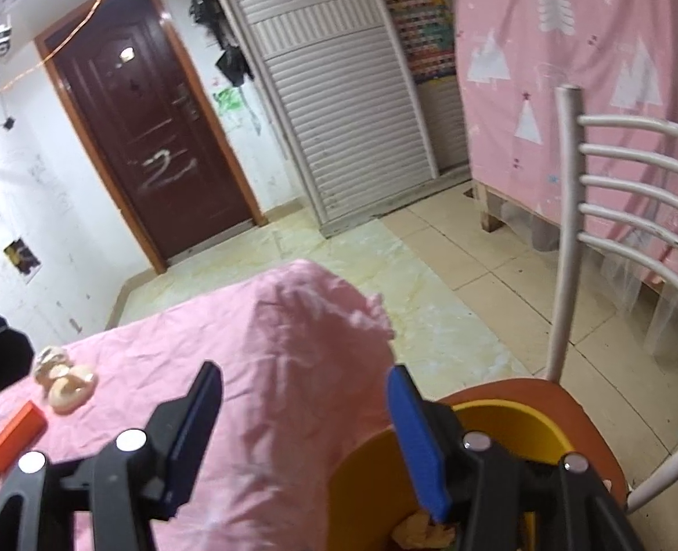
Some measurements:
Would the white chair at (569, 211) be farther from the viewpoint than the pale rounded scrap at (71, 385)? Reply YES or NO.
YES
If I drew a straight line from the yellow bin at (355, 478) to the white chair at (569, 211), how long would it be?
Approx. 38.2 cm
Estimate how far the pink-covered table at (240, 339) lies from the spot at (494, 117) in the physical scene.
Approx. 131.4 cm
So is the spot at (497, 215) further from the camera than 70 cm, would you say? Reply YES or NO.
YES
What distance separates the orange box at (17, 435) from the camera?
Approx. 22.3 cm
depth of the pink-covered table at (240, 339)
Approx. 25.3 cm
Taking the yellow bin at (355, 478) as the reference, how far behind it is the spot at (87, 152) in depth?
Approx. 156.3 cm
